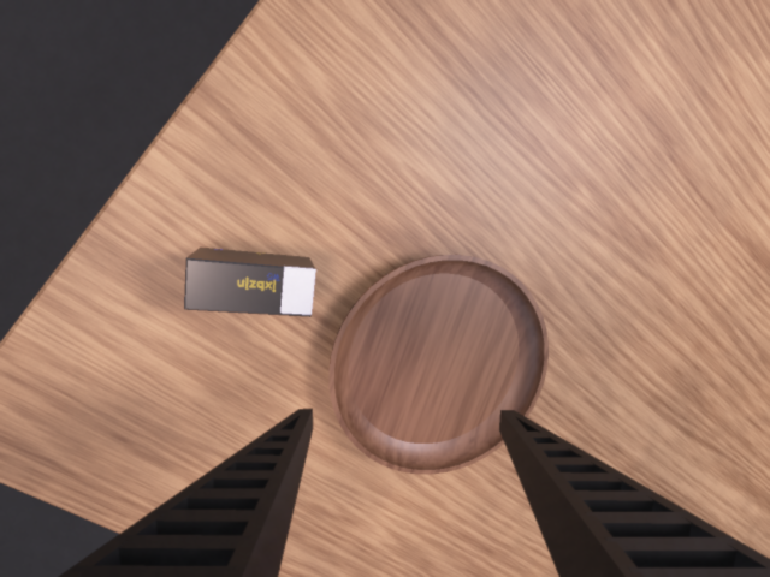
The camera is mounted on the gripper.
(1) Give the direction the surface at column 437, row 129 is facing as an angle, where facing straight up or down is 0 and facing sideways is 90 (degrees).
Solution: 0 deg
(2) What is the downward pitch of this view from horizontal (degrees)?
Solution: 72 deg
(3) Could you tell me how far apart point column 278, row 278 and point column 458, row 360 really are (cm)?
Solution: 12.6 centimeters
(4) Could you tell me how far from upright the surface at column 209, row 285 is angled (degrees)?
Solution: 90 deg
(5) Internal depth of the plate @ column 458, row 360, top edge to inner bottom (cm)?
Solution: 1.3 centimeters
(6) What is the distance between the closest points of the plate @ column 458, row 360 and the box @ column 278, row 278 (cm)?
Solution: 2.1 centimeters
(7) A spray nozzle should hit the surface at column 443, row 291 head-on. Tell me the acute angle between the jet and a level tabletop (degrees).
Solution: 90 deg
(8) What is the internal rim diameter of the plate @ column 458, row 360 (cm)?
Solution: 12.8 centimeters
